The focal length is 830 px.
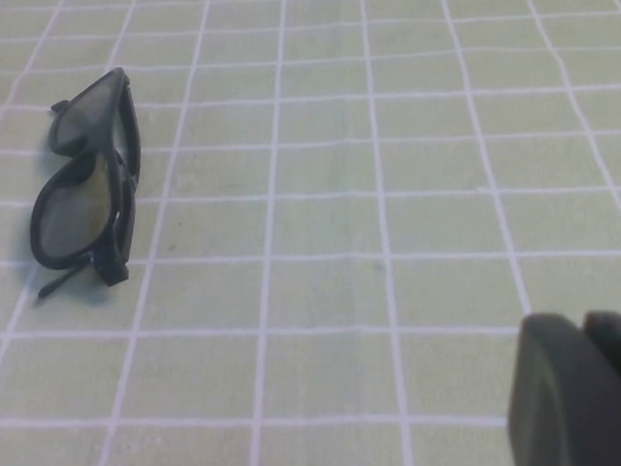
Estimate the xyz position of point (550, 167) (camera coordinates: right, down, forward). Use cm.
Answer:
(10.8, -3.0, 38.3)

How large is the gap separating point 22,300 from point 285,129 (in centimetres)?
15.5

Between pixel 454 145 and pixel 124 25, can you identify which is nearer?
pixel 454 145

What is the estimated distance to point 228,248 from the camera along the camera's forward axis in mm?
351

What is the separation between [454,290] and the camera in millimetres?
327

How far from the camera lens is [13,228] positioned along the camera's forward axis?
367mm

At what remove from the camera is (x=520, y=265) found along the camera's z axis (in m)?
0.335

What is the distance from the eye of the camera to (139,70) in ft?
1.537

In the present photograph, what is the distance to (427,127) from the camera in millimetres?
412

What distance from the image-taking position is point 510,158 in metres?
0.389

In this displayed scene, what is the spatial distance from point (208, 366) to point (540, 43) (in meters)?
0.277

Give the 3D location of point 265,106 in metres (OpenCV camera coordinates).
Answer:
(-0.023, -0.066, 0.434)

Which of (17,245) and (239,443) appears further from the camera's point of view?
(17,245)

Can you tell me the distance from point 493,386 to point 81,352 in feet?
0.491

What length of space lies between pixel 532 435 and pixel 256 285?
0.225 metres

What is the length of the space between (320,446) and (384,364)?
41 millimetres

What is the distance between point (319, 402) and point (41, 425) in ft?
0.316

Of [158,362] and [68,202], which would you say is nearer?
[158,362]

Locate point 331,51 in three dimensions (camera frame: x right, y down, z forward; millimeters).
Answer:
(12, -103, 473)

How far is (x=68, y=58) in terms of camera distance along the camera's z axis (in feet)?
1.591

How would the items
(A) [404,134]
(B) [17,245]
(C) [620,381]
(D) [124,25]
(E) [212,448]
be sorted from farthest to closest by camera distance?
(D) [124,25]
(A) [404,134]
(B) [17,245]
(E) [212,448]
(C) [620,381]

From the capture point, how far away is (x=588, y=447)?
0.270ft

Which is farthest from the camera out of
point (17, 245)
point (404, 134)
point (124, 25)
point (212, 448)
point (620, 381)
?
point (124, 25)
